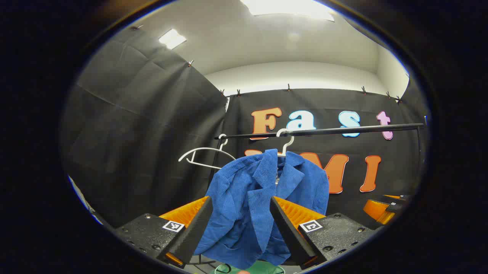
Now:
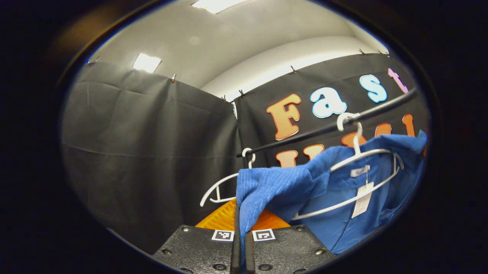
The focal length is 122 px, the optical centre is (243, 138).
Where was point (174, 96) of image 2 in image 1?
[185, 78]
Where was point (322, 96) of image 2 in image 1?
[300, 116]
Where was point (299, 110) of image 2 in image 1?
[276, 122]
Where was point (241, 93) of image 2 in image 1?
[238, 93]
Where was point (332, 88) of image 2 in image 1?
[311, 113]
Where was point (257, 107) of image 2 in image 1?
[245, 108]
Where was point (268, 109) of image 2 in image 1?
[253, 113]
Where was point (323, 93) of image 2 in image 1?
[302, 115]
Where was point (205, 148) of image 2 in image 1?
[191, 127]
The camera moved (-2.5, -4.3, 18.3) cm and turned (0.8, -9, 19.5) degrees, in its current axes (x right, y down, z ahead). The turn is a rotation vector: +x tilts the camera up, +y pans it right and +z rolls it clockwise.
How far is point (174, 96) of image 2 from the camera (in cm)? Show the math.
Match in image 1: (185, 78)
Lens distortion: too large to triangulate
Depth by eye ~ 70.4 cm
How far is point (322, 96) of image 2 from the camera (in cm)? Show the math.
Match in image 1: (300, 116)
Lens distortion: too large to triangulate
Depth by eye ~ 66.6 cm
